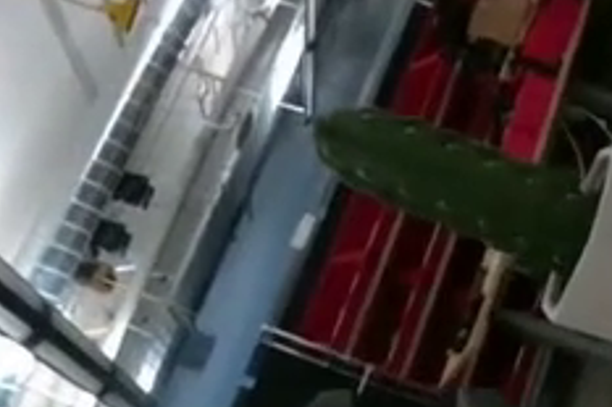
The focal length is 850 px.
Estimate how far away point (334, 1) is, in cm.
491.1
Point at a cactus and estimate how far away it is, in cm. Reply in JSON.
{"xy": [510, 203], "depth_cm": 58.4}
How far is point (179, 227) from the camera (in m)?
4.546
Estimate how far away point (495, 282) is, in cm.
341.1
